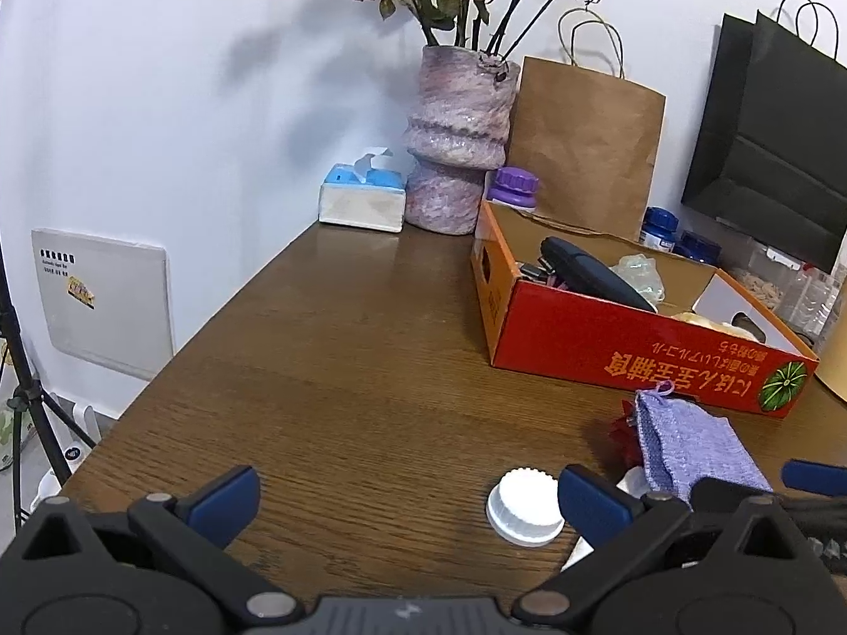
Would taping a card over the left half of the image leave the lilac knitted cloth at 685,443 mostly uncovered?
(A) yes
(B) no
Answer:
(A)
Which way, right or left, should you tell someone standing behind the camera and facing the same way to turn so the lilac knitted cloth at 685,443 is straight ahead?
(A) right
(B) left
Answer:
(A)
